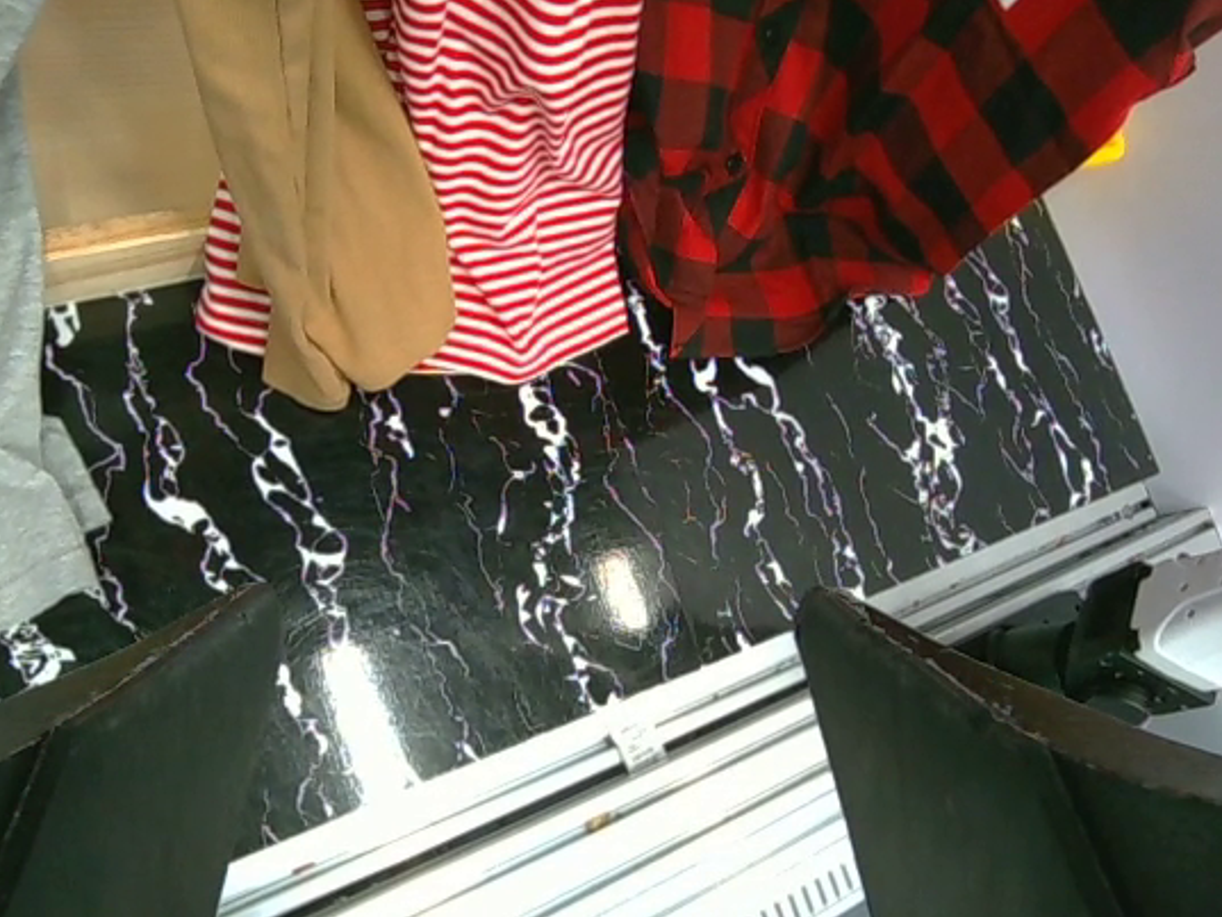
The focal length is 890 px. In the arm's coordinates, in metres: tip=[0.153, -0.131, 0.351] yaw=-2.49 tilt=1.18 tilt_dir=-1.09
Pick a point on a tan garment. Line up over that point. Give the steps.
Tan garment: at (324, 171)
Going straight down, the gripper lands at: (291, 702)
Offset right in the image ~ -0.024 m (measured in the arm's xy plane; from this camera angle, the point appears right of the landing spot)
Offset up in the image ~ 0.219 m
Image right, in the arm's axes = (cos(yaw), sin(yaw)) = (cos(-2.49), sin(-2.49)) = (-0.795, -0.606)
Image up, in the arm's axes = (-sin(yaw), cos(yaw)) = (0.606, -0.795)
Move = offset right * image right + offset up * image up = -0.024 * (-0.795, -0.606) + 0.219 * (0.606, -0.795) = (0.152, -0.160) m
Target = tip + move = (0.153, -0.131) + (0.152, -0.160) = (0.305, -0.291) m
Distance to move = sqrt(0.152**2 + (-0.160)**2) = 0.221 m
Lined up already (within 0.02 m)? 0.221 >= 0.02, so no
